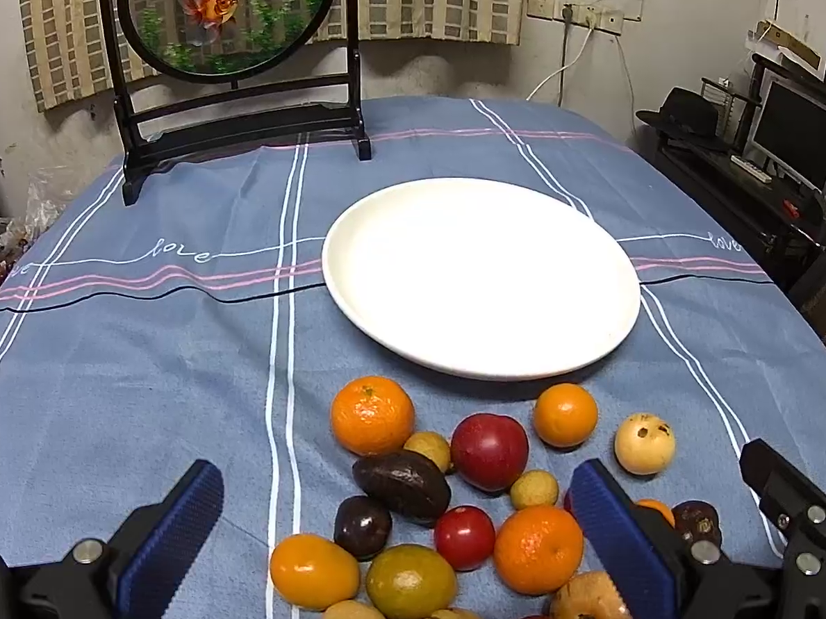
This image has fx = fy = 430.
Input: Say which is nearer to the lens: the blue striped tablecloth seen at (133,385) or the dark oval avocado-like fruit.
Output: Closer: the dark oval avocado-like fruit
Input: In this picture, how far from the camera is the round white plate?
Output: I'd say 27.1 cm.
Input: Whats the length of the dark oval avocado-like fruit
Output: Probably 4.6 cm.
